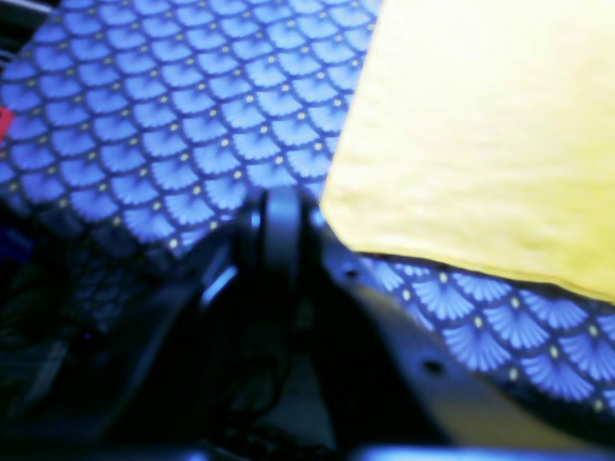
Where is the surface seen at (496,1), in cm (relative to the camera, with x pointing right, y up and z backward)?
(14.7, 18.0, -33.6)

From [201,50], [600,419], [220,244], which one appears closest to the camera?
[220,244]

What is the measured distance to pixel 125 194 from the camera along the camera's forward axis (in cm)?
25.0

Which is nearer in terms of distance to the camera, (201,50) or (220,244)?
(220,244)

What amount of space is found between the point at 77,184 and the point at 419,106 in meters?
0.238

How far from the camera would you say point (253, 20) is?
32.0cm

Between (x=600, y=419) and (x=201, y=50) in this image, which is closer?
(x=600, y=419)

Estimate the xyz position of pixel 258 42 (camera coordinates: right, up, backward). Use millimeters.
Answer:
(-39, 144, -310)

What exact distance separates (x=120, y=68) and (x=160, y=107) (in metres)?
0.052

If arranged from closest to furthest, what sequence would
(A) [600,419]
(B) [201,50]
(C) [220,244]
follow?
1. (C) [220,244]
2. (A) [600,419]
3. (B) [201,50]

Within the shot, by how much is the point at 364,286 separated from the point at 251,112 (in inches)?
8.85

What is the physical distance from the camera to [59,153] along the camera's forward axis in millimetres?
262

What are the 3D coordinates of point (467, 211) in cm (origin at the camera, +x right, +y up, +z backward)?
(9.8, 1.2, -26.0)

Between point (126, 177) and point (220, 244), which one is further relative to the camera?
point (126, 177)

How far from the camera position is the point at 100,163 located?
0.854 ft

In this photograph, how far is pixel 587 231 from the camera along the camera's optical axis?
0.852ft

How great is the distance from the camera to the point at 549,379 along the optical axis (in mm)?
224

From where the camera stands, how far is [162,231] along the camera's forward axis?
0.792 ft

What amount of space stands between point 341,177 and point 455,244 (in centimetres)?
8.0

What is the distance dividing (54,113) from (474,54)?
31.1 cm

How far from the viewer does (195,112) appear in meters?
0.282

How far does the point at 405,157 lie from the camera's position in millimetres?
275
